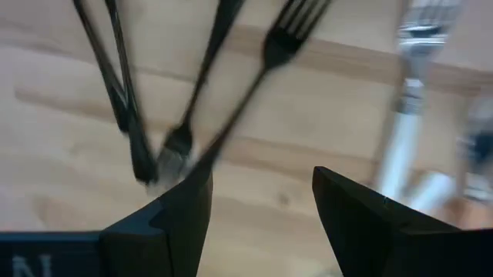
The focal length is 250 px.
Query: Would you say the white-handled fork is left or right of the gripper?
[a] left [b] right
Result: b
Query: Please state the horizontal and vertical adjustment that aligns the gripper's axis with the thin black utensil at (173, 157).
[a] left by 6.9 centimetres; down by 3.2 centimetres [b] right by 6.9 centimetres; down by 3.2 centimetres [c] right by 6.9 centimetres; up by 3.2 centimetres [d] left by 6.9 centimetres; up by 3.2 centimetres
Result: a
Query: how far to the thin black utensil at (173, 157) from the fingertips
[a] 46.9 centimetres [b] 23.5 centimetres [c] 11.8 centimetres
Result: c
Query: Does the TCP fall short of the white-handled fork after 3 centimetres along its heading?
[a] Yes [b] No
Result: a
